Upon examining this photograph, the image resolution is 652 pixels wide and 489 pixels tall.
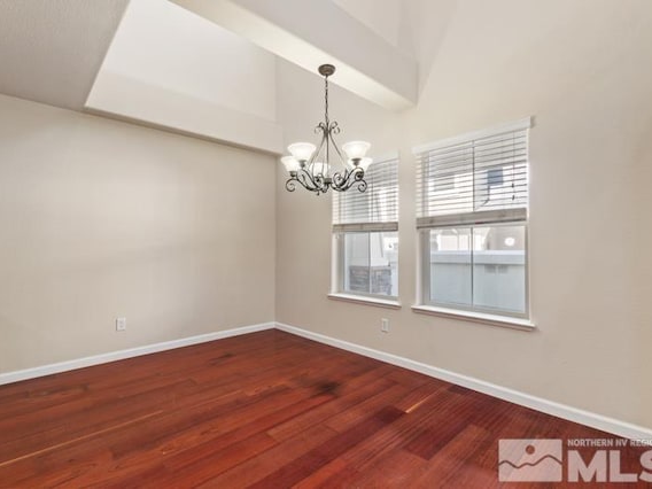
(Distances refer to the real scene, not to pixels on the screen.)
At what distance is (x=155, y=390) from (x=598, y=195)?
362 centimetres

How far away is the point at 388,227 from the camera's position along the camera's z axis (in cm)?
361

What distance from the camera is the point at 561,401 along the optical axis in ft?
8.17

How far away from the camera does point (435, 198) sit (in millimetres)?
3238

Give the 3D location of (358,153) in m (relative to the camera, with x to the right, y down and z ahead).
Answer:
(0.24, -0.68, 2.52)

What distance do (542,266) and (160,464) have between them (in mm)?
2842

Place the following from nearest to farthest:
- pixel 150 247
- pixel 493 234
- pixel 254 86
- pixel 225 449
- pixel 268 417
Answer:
1. pixel 225 449
2. pixel 268 417
3. pixel 493 234
4. pixel 150 247
5. pixel 254 86

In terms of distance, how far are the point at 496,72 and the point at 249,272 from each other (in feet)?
11.5

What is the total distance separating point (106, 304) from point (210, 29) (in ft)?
11.1

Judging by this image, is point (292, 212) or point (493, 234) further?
point (292, 212)

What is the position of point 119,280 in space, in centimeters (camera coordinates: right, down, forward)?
(-219, 38, 349)

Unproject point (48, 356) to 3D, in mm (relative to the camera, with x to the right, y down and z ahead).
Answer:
(-2618, 1053, 3068)

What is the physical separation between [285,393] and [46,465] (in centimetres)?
156

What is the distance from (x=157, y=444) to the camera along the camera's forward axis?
6.71 ft

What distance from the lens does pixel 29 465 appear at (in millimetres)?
1824

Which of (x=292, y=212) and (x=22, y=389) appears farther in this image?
(x=292, y=212)

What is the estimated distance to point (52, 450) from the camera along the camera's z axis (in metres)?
1.96

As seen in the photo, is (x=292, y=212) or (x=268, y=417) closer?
(x=268, y=417)

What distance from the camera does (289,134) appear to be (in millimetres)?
4566

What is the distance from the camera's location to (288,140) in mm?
4596

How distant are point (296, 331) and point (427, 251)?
2124 millimetres

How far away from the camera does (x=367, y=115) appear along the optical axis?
12.2 feet

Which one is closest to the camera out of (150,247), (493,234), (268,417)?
(268,417)
